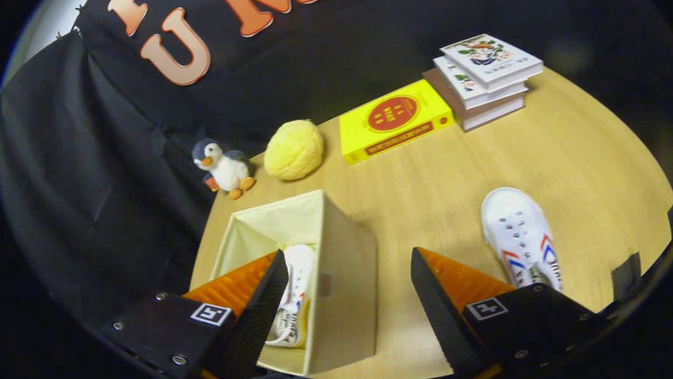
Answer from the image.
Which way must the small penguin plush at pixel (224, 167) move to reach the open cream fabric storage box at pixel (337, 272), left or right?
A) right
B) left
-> A
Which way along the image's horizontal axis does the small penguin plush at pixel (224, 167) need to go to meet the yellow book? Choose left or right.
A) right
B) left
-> A
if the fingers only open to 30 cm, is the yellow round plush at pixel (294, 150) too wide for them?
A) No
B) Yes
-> A
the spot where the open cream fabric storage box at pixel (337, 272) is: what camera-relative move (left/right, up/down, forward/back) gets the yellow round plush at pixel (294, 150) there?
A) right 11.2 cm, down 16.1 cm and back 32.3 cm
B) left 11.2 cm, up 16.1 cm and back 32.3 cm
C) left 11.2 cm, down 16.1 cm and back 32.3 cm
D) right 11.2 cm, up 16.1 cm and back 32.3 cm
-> A
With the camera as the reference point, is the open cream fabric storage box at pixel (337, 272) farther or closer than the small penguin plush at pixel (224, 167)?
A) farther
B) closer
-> B
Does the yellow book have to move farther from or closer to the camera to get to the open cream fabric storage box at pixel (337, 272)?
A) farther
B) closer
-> B
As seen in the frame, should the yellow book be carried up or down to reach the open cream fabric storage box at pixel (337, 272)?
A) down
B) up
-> A
